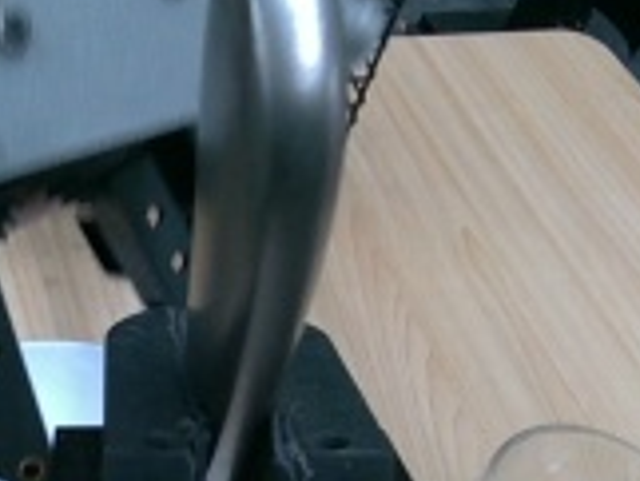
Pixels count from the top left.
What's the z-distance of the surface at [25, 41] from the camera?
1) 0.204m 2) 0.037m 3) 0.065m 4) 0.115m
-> 4
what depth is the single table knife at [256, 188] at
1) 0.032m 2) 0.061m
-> 2
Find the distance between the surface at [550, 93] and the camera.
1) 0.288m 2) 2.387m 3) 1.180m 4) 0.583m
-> 4
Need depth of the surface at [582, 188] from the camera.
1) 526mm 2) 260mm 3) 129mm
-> 1
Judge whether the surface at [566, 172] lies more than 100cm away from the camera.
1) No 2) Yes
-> 1
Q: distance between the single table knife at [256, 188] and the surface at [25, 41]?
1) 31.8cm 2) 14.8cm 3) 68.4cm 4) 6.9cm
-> 4
